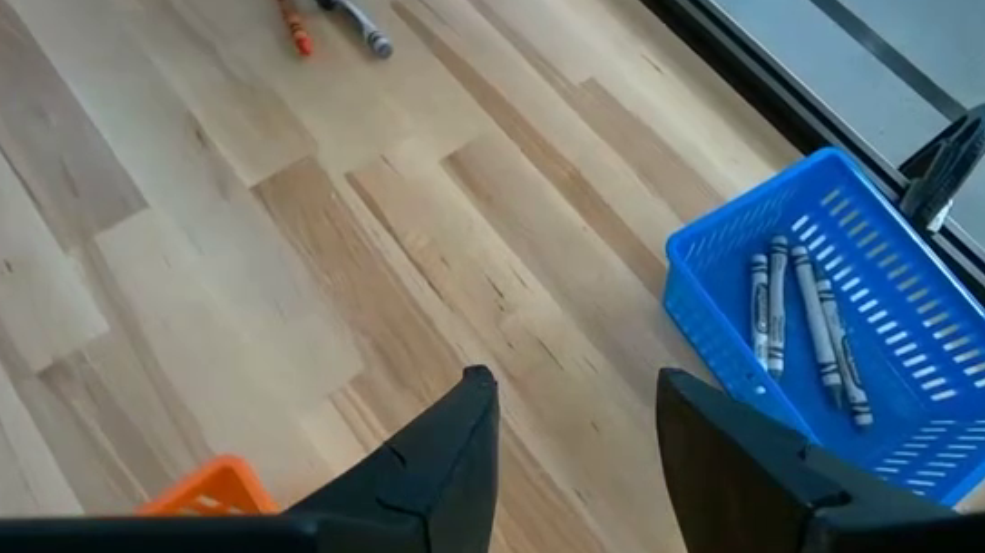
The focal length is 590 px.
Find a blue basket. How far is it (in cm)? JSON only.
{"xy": [962, 394], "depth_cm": 28.7}
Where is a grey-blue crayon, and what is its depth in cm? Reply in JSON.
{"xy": [804, 272], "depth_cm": 31.5}
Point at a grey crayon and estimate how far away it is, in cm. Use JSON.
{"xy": [760, 300], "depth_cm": 30.6}
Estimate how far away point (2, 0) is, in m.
0.332
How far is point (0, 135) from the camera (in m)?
0.302
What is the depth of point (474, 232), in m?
0.314
